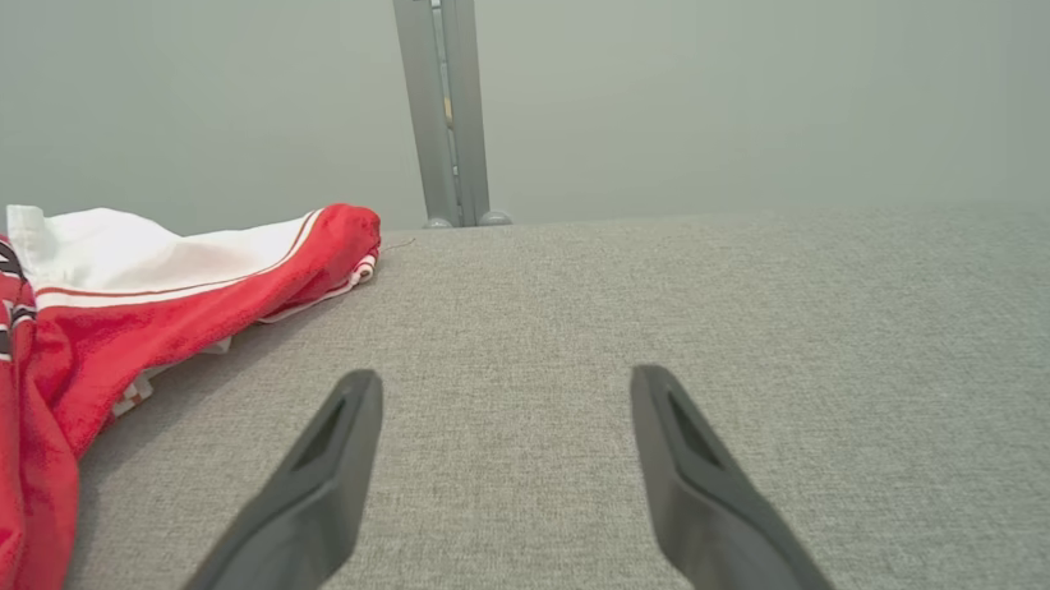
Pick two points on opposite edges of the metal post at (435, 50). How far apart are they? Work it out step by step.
Real span ~ 7.7 cm
Opposite edges: (402, 55), (478, 45)
Apparent span = sqrt((478 - 402)**2 + (55 - 45)**2) = 77 px
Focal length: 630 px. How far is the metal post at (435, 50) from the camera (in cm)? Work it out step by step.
Distance = focal length * real span / apparent span = 630 * 7.7 / 77 = 63.0 cm
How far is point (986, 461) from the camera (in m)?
0.211
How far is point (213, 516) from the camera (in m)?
0.214
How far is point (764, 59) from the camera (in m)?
0.625
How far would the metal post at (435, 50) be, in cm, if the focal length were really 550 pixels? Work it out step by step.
Distance = focal length * real span / apparent span = 550 * 7.7 / 77 = 55.0 cm
